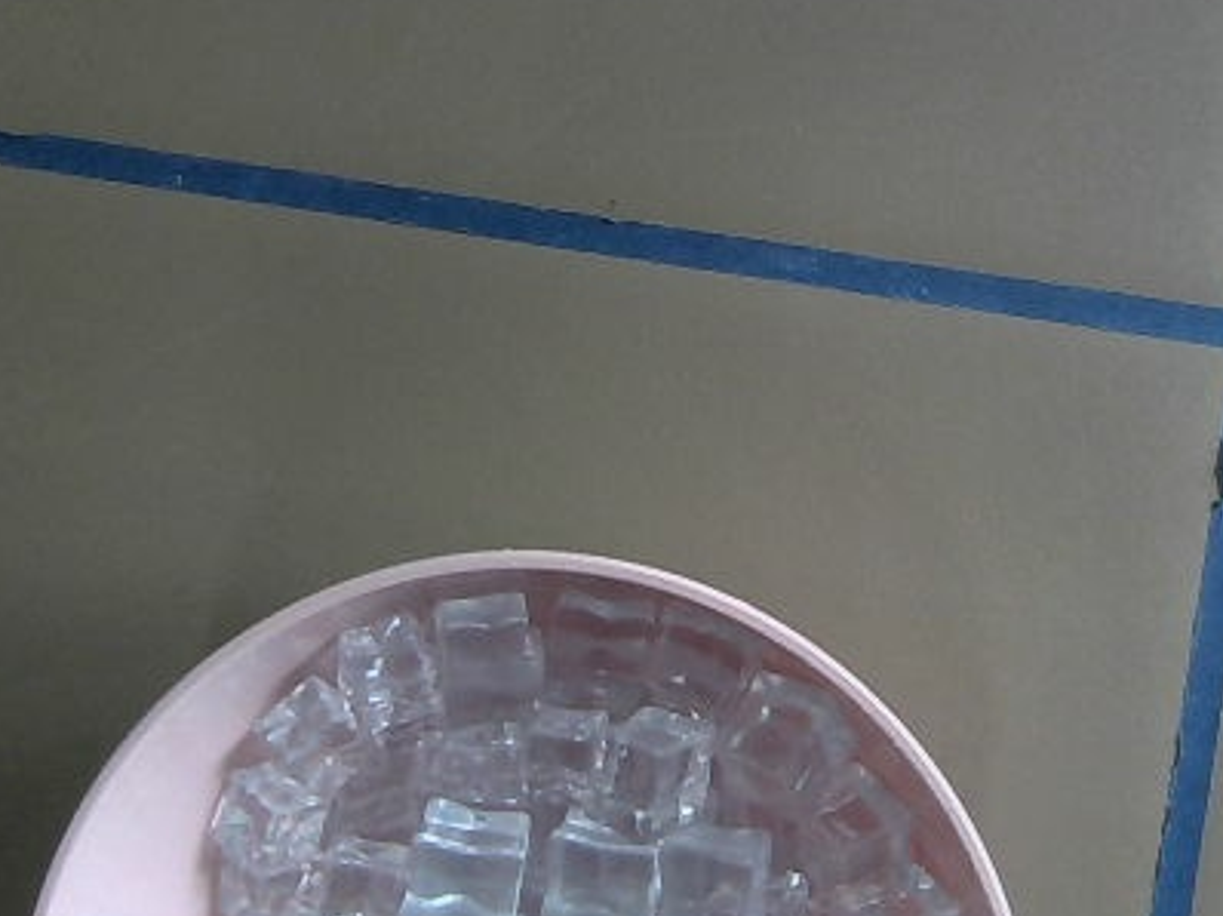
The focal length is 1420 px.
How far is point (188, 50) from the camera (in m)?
0.383
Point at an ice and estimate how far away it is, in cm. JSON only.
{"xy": [711, 868], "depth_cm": 31.7}
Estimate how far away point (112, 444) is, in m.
0.382
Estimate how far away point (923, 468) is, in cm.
37.4
